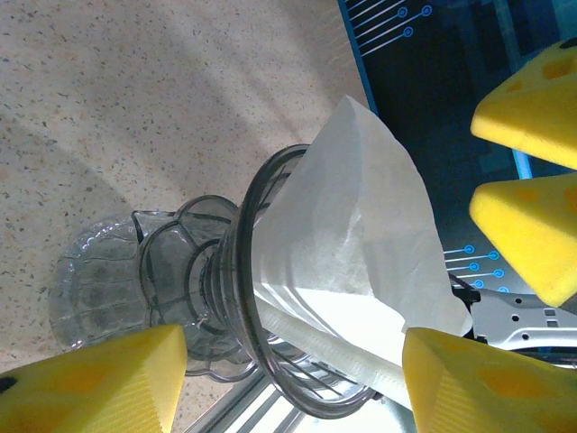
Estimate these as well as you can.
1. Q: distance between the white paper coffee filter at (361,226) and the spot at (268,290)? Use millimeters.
Looks like 36 mm.
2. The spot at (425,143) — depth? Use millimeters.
674 mm.
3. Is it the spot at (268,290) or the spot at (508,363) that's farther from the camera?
The spot at (268,290) is more distant.
